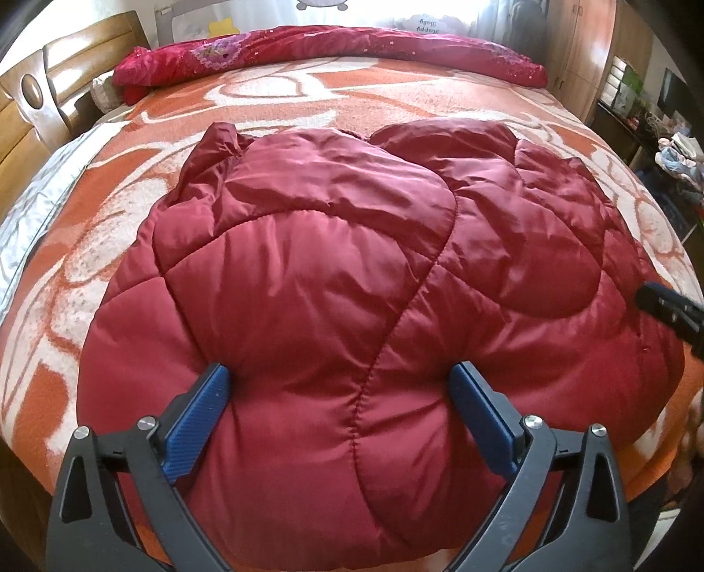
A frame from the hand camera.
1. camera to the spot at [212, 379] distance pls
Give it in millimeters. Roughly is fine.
about 92 mm
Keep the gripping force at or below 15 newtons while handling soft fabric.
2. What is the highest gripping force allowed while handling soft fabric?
The highest gripping force allowed is 15 newtons.
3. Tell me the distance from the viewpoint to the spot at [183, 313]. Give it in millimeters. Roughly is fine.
about 108 mm
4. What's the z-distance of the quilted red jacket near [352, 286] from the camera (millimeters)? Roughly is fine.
about 103 mm
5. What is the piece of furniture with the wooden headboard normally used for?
It is normally used for sleeping or resting on.
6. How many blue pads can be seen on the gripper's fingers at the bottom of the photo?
There are two blue pads.
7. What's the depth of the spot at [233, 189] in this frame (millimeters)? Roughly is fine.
about 151 mm
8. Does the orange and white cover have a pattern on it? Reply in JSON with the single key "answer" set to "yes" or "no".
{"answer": "yes"}
